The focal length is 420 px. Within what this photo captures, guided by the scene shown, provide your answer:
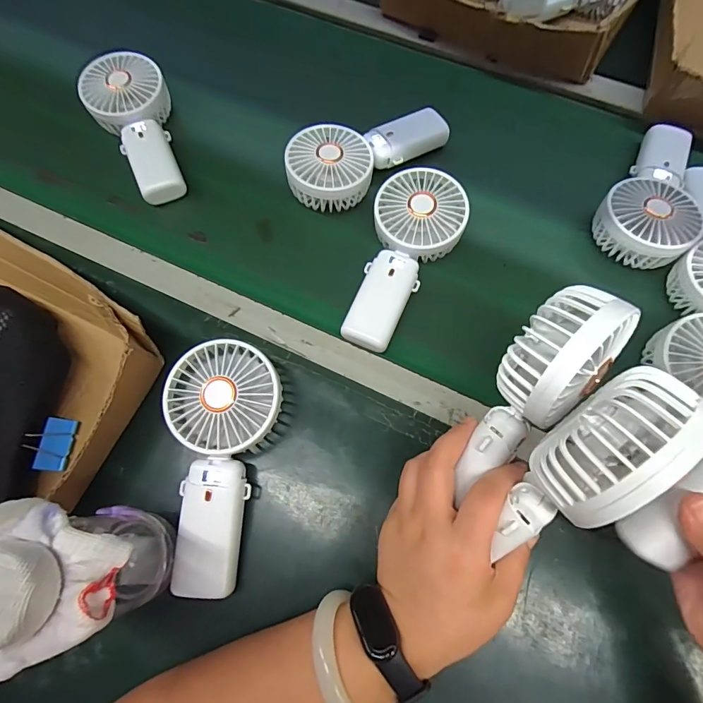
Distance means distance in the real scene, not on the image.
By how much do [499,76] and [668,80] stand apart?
0.18 m

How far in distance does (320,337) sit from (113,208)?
27.5cm

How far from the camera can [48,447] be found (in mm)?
331

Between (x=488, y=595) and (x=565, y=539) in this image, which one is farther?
(x=565, y=539)

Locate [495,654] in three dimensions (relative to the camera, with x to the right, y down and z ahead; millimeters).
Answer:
(103, 217, 297)

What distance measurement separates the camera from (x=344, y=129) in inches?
16.97

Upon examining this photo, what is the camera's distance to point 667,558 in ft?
0.78

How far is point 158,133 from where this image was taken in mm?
447

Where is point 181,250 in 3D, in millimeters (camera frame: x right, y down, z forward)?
(-173, -103, 423)

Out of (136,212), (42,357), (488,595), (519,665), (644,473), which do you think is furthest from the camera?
(136,212)

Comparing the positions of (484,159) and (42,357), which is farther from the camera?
(484,159)

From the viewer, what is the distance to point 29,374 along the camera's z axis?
1.074ft

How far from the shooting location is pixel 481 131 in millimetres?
488

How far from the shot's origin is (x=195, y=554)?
300mm

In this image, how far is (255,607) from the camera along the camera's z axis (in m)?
0.31

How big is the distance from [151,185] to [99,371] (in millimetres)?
197

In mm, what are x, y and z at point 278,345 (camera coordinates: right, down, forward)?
(-66, -5, 377)

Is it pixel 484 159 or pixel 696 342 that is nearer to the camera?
pixel 696 342

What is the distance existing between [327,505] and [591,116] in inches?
20.82

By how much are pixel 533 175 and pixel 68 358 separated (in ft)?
1.65

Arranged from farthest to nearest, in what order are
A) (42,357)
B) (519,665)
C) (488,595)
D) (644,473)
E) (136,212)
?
(136,212), (42,357), (519,665), (488,595), (644,473)

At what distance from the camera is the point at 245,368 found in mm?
328

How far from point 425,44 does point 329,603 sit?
2.001ft
